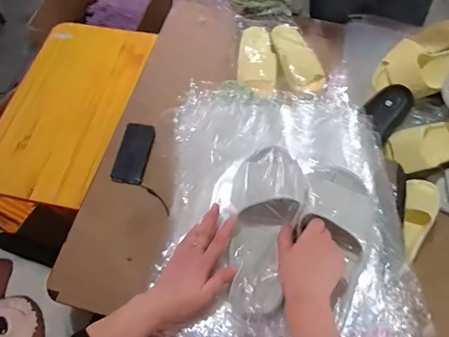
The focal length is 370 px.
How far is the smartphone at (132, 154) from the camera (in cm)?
93.7
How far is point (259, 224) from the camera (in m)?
0.544
